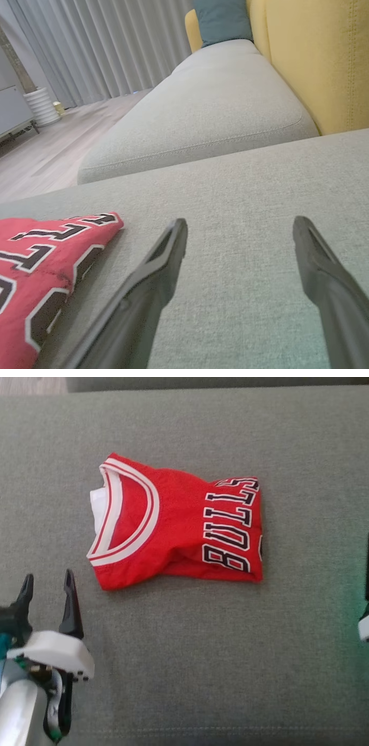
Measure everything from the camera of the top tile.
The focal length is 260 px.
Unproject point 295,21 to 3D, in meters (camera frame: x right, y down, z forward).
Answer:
(0.269, -0.399, 0.626)

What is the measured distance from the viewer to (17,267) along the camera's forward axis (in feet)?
0.637

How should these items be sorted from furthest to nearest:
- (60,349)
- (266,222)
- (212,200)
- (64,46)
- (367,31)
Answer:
1. (64,46)
2. (367,31)
3. (212,200)
4. (266,222)
5. (60,349)

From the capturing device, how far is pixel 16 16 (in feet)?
11.394

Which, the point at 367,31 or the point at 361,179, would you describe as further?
the point at 367,31

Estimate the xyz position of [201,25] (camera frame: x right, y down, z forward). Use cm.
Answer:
(16.1, -138.0, 238.7)

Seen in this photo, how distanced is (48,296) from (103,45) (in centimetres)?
383.7

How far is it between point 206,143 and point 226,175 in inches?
9.94

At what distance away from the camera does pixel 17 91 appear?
9.794 feet

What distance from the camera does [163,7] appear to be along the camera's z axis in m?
3.190

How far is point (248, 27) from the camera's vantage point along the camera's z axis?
2305mm

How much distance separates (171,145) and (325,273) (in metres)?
0.520

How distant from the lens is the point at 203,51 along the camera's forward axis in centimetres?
203.9

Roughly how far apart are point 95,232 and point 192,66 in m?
1.300

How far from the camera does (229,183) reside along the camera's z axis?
281mm

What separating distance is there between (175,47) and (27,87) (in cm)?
174.3

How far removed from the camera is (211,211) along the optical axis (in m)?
0.243

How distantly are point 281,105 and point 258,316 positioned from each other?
522 millimetres

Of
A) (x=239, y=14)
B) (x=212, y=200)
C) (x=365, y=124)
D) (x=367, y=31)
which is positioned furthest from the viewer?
(x=239, y=14)

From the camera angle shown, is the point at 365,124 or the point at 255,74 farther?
the point at 255,74

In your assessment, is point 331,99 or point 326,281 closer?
point 326,281

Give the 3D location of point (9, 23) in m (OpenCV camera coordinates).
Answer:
(-1.931, -1.795, 3.399)

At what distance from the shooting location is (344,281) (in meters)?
0.065
